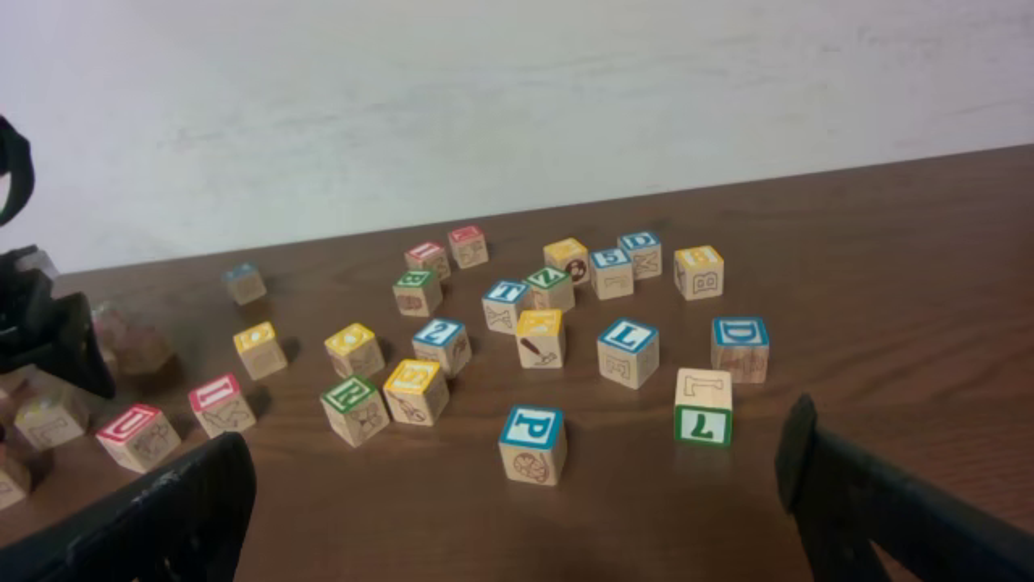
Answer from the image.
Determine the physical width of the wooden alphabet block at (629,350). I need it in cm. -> 3.8
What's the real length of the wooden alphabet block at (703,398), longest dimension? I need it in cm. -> 4.1
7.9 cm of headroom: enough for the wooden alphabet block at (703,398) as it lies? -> yes
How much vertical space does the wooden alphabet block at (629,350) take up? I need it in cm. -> 3.2
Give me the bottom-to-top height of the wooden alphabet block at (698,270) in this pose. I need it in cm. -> 3.1
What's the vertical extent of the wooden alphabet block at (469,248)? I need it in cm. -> 3.0
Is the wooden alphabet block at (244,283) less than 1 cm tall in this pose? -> no
